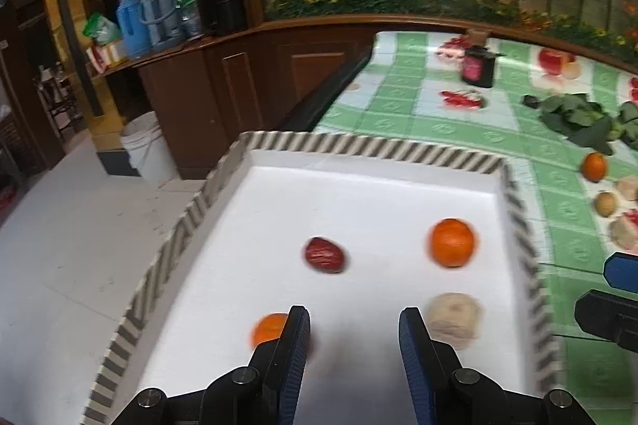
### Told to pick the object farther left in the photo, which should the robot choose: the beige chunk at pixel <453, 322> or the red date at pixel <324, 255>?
The red date.

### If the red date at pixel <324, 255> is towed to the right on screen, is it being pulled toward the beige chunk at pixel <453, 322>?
Yes.

